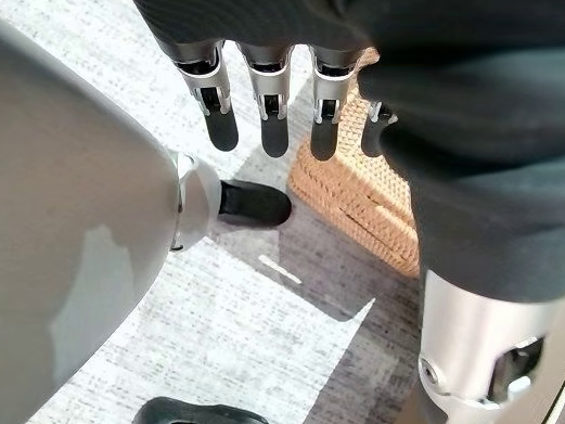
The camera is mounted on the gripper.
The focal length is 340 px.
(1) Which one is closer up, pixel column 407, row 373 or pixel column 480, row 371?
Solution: pixel column 480, row 371
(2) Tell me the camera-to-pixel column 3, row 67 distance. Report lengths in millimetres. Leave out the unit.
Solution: 93
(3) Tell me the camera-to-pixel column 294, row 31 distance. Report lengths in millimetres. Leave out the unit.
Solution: 76
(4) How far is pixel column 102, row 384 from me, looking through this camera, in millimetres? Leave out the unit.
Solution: 507
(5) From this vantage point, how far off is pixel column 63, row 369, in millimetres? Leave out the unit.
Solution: 143
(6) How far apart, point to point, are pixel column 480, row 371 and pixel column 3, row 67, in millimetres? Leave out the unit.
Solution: 140
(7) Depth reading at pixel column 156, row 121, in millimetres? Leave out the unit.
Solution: 541
